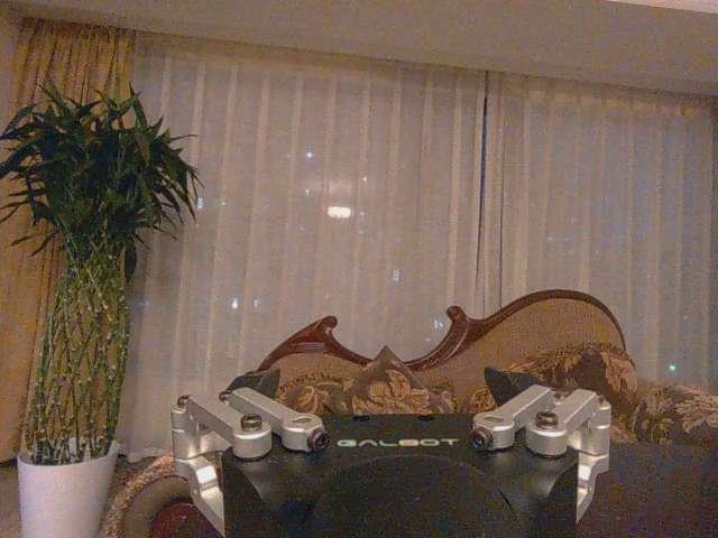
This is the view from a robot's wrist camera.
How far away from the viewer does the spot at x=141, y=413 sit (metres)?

About 2.430 metres.

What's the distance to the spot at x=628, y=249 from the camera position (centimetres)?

Estimated at 274.7 centimetres.

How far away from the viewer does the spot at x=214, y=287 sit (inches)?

Somewhere near 98.6 inches.

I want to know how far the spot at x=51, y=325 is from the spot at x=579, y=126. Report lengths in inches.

Around 118.2 inches, point to point.

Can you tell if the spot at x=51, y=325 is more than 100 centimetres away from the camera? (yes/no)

Yes.

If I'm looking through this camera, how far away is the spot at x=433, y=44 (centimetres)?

It's 229.6 centimetres away.

